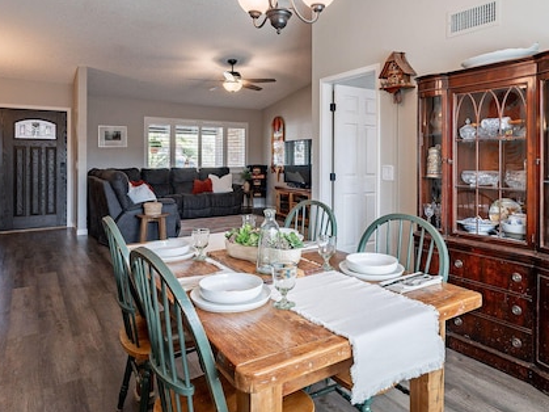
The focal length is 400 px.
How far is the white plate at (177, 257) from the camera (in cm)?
195.2
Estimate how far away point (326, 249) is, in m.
1.853
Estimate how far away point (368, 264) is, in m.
1.832
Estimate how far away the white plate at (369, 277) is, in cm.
172.4
